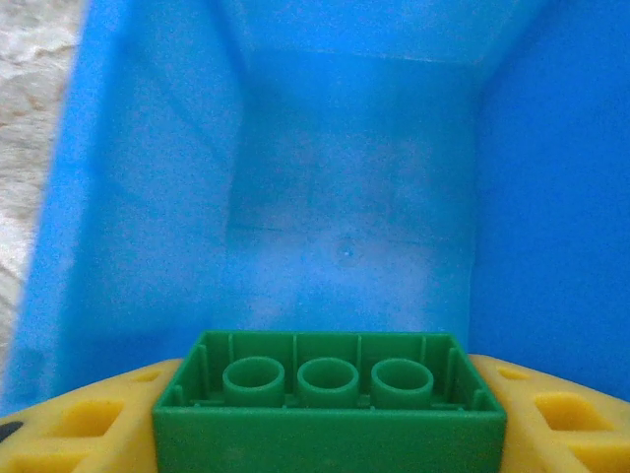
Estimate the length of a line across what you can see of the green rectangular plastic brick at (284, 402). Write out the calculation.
True span ≈ 6.2 cm
Edge pixels: (157, 402), (497, 402)
Span in the image = 497 - 157 = 340 px
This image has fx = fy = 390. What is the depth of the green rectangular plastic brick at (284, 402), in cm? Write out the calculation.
Depth = focal length × true span / span in the image = 390 × 6.2 / 340 = 7.1 cm
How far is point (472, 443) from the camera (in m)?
0.065
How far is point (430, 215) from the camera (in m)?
0.198
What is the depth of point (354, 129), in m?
0.205
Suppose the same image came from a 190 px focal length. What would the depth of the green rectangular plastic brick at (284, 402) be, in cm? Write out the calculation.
Depth = focal length × true span / span in the image = 190 × 6.2 / 340 = 3.5 cm
